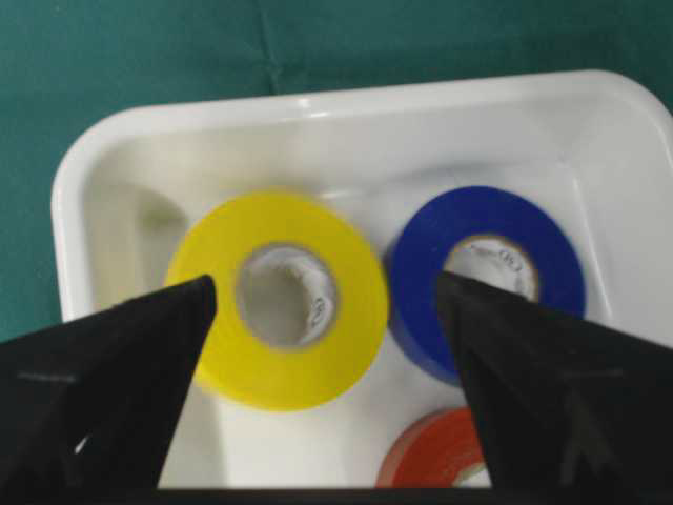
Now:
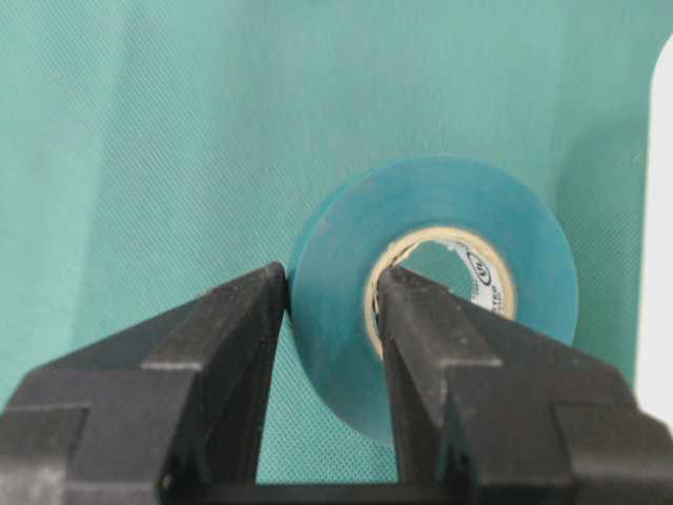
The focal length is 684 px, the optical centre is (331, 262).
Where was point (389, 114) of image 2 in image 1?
out of view
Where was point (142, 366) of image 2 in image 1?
on the gripper
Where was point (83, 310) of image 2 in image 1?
out of view
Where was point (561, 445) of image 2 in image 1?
on the gripper
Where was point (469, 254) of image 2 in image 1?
moved
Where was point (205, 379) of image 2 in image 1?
on the gripper
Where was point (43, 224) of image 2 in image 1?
out of view
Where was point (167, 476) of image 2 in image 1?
on the gripper
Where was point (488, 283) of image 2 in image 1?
moved
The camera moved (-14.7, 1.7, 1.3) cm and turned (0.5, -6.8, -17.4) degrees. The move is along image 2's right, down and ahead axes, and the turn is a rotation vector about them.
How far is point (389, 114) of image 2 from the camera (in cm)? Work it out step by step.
Match in image 1: out of view, so can't triangulate
Depth by eye: about 23.0 cm
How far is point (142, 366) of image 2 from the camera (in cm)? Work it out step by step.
Match in image 1: it moves with the camera, so can't triangulate
Depth by eye: about 9.0 cm
